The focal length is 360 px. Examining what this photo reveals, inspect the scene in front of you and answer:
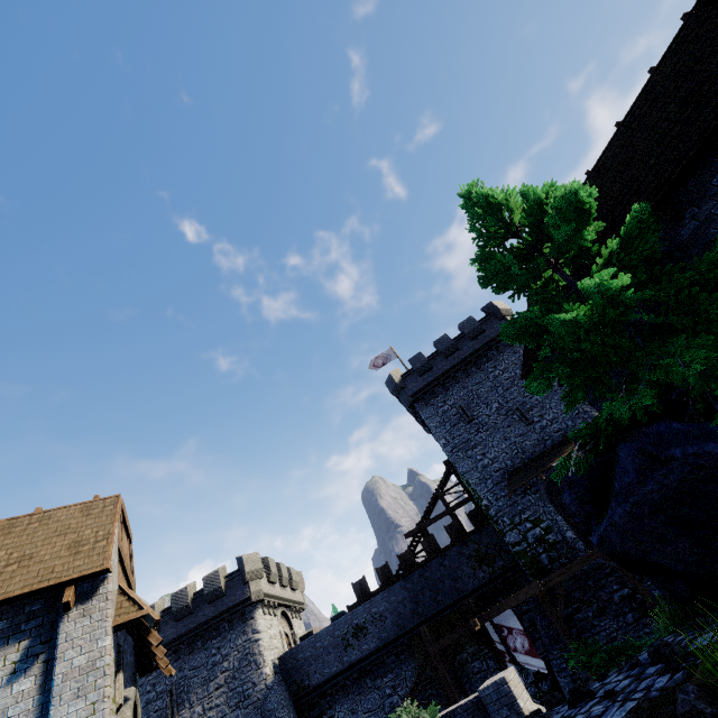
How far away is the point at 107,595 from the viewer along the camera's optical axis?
28.6 ft

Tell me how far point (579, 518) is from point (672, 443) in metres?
2.72

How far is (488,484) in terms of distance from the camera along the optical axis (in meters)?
24.0

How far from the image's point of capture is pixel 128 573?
12.0 m

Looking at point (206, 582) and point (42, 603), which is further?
point (206, 582)

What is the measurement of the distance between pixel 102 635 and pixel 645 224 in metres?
14.4

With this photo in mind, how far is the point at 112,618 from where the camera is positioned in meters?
8.63

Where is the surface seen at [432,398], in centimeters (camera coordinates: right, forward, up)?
(587, 2867, -318)

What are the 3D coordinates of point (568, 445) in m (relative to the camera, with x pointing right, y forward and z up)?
(13.24, 22.72, -5.50)

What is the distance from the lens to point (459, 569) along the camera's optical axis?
78.6 feet

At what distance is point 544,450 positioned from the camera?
23516mm

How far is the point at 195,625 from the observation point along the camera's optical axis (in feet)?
83.5

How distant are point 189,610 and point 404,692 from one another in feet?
51.4

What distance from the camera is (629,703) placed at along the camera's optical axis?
13.1ft

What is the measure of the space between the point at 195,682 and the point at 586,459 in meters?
30.0

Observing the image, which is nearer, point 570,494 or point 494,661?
point 570,494

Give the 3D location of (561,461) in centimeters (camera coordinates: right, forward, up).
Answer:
(376, 667, -191)

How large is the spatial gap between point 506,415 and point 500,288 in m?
19.9

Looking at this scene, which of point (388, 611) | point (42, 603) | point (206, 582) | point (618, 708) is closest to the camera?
point (618, 708)

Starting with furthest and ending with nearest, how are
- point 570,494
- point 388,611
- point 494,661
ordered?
point 388,611 → point 494,661 → point 570,494

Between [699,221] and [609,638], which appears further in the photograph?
[609,638]

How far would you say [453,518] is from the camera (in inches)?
1044

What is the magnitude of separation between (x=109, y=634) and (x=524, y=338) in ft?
37.9
